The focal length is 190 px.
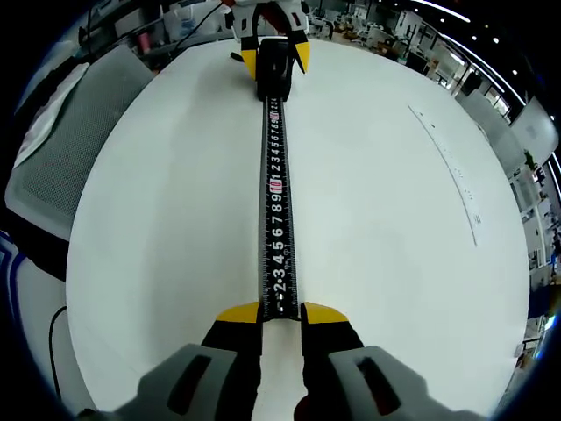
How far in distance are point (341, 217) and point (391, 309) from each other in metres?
0.097

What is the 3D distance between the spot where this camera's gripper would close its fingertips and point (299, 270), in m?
0.025

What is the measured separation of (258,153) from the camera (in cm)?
18.0

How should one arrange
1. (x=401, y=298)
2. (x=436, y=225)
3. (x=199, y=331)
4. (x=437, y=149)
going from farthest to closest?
(x=437, y=149), (x=436, y=225), (x=401, y=298), (x=199, y=331)

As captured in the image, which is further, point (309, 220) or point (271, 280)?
point (309, 220)

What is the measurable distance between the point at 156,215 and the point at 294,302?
14.4cm

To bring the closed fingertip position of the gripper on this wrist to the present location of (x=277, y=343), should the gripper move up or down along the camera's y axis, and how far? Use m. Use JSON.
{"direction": "down", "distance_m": 0.033}

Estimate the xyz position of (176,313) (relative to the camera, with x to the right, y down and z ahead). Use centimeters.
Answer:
(-8.7, 7.8, 11.6)

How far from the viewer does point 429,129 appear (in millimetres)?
249

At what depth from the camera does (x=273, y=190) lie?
15.1cm

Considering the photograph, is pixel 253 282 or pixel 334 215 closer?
pixel 253 282

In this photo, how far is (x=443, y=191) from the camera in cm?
18.8

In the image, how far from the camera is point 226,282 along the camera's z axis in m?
0.131

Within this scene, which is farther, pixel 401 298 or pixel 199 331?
pixel 401 298

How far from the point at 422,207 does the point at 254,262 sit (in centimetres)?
19.2

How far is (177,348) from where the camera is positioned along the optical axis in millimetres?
104

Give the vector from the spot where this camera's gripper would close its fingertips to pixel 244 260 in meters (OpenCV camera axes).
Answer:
(-0.034, -0.028, 0.014)

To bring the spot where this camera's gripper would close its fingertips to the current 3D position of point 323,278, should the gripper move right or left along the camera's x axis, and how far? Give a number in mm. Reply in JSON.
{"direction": "right", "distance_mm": 27}

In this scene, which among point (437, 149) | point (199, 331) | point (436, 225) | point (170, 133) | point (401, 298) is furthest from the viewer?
point (437, 149)

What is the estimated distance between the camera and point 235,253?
0.141 m

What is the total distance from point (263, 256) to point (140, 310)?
4.96 inches

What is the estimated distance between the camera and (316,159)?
183 millimetres

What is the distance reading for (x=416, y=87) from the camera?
357 mm

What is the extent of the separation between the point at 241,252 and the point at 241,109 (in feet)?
0.600

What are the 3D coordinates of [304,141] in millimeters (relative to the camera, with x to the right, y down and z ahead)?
(22, -82, 192)

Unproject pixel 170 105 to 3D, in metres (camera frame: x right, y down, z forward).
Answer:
(-0.181, -0.176, 0.216)

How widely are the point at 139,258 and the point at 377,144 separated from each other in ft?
0.959
